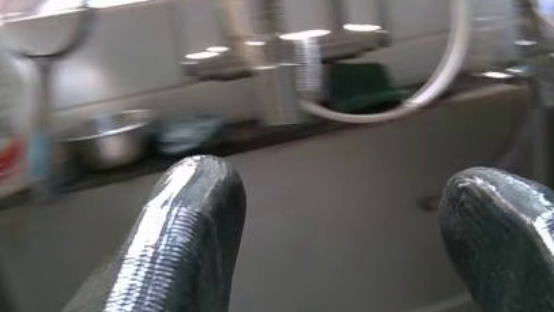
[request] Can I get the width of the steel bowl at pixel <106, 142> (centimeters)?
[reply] About 6.8 centimeters, judging by the image.
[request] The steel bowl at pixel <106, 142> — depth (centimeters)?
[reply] Depth: 45.7 centimeters.
